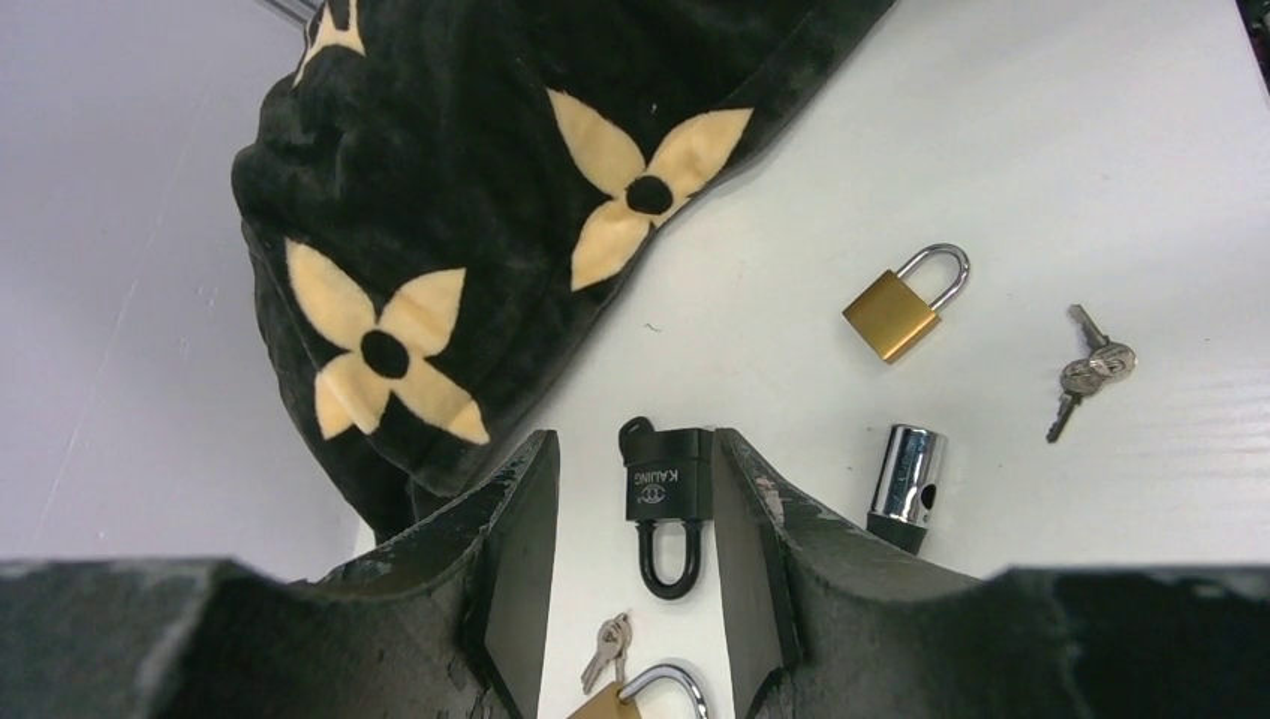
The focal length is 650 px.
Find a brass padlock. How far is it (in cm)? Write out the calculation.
Pixel: (893, 318)
Edges: (866, 339), (962, 251)
Size in the image = sqrt((962 - 866)^2 + (339 - 251)^2) = 130 px
Actual size: about 5.9 cm
Depth = focal length * actual size / size in the image = 650 * 5.9 / 130 = 29.5 cm
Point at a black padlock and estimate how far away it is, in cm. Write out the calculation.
Pixel: (664, 456)
Edges: (665, 430), (665, 598)
Size in the image = 598 - 430 = 168 px
Actual size: about 8.9 cm
Depth = focal length * actual size / size in the image = 650 * 8.9 / 168 = 34.4 cm
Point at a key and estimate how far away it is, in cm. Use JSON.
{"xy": [1082, 381], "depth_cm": 25.0}
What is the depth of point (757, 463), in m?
0.119
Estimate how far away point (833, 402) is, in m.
0.322
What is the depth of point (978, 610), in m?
0.036
